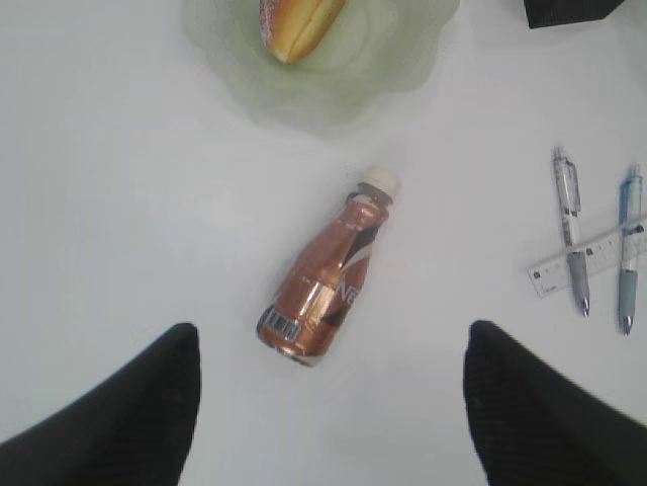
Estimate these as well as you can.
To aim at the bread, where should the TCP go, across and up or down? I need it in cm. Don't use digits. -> left: three centimetres and up: eight centimetres
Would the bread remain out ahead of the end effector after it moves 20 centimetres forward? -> yes
